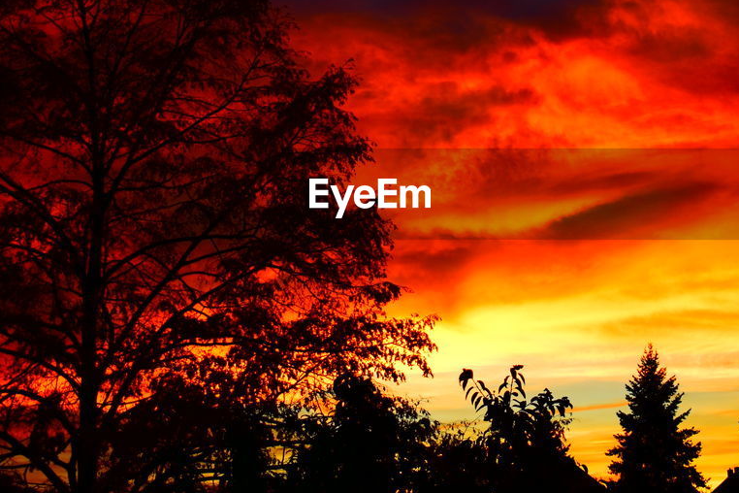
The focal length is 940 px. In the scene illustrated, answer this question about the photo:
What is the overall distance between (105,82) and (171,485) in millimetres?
7488

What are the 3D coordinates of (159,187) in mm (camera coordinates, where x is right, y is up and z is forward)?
(-3750, 1067, 17346)

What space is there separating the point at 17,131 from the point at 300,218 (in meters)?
5.02

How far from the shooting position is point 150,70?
17.5 meters

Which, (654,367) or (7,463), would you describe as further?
(654,367)

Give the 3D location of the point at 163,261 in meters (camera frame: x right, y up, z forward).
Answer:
(-3.68, -0.26, 17.43)

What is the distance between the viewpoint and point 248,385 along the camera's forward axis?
15566 mm

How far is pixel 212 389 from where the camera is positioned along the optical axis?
15.5 metres

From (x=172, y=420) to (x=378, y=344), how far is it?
3.73 meters

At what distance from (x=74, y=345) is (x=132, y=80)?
4.80 metres

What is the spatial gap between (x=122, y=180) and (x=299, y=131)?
10.6ft

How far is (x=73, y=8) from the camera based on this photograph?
57.8 feet

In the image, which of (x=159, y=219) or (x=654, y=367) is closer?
(x=159, y=219)

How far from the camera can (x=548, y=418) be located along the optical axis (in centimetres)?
908

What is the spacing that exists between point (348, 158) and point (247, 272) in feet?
8.86

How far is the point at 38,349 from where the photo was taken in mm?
15961

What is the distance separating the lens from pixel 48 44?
17422 mm

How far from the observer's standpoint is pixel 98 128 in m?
16.8

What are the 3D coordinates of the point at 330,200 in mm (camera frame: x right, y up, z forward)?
(-693, 827, 16952)

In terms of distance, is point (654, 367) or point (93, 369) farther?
point (654, 367)

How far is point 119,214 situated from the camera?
56.4 feet
